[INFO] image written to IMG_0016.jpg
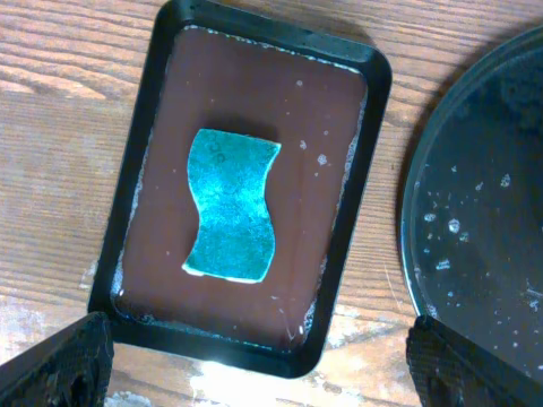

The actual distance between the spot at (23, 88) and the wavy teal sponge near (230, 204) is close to 203 mm.
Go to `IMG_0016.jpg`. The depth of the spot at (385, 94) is 300 mm.
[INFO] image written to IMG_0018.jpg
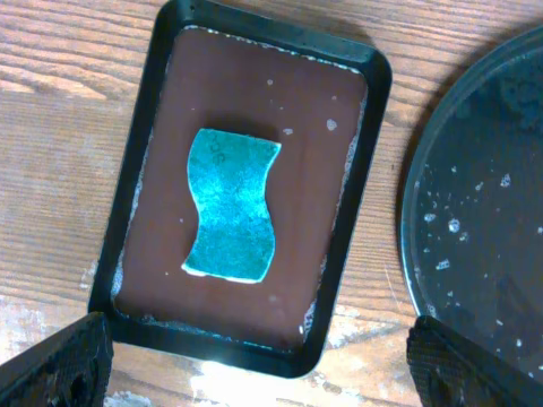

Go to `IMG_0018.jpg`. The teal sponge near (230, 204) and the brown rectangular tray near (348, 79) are 150 mm apart.
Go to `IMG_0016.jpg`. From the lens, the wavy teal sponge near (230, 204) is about 292 mm away.
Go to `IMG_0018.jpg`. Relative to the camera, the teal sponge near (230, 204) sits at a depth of 292 mm.
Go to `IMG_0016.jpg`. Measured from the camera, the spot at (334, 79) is 320 mm away.
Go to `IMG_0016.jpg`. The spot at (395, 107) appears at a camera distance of 331 mm.
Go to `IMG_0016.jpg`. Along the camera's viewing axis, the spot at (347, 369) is 339 mm out.
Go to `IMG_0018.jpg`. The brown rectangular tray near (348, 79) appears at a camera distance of 321 mm.
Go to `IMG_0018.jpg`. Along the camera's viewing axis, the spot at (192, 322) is 318 mm out.
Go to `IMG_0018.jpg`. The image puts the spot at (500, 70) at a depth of 332 mm.
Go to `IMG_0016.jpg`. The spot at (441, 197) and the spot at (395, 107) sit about 90 mm from each other.
